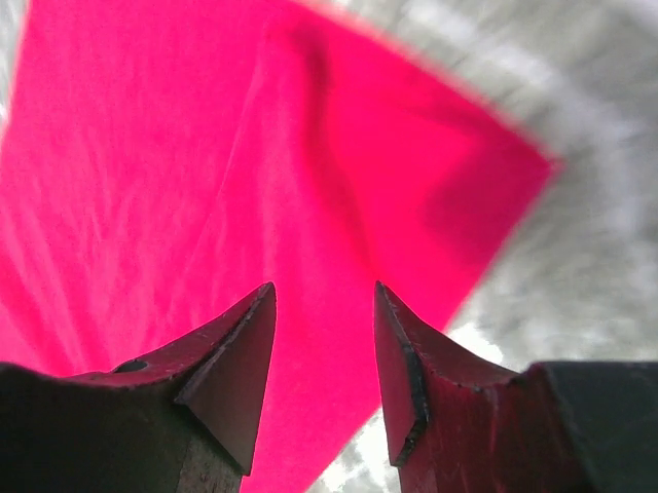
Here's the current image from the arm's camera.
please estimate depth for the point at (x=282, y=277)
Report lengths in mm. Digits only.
216
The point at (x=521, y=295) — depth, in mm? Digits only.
173
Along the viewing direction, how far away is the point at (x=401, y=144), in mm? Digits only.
180
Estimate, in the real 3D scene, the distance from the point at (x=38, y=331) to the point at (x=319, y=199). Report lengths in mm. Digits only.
274
